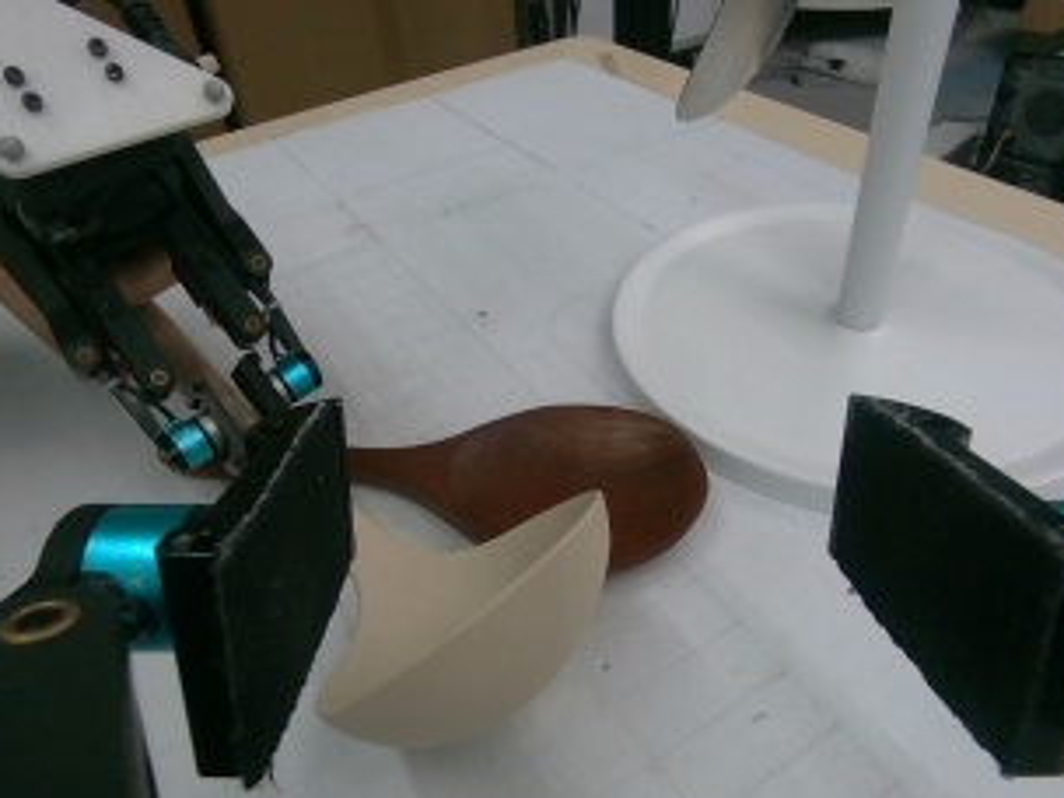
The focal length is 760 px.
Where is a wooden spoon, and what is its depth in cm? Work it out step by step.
Position in the image: (495, 474)
Endpoints: (413, 447), (701, 506)
Size in the image = sqrt((701 - 413)**2 + (506 - 447)**2) = 294 px
Actual size ~ 10.5 cm
Depth = focal length * actual size / size in the image = 760 * 10.5 / 294 = 27.1 cm
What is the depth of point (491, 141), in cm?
52.9
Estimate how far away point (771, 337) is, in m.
0.320
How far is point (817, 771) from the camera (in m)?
0.198
